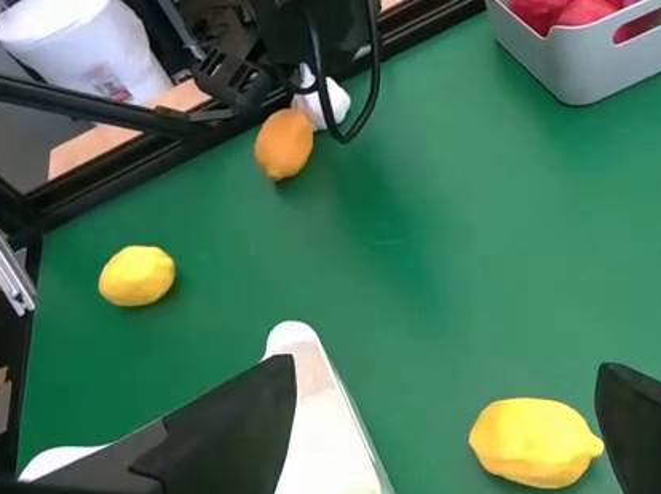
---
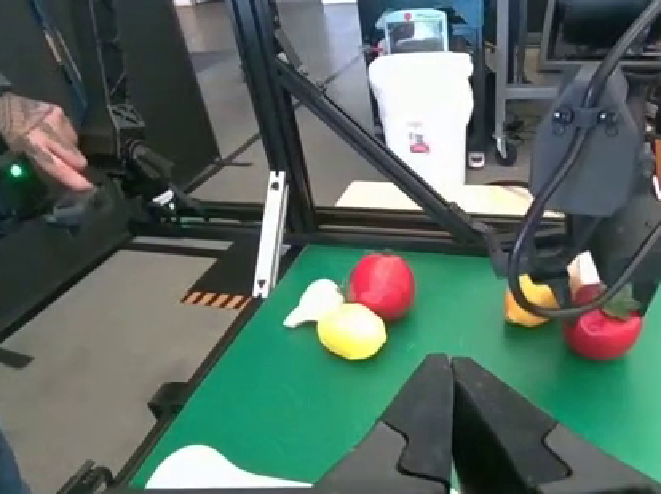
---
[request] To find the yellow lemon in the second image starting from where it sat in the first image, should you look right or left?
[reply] left
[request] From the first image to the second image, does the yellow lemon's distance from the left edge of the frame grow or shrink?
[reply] shrink
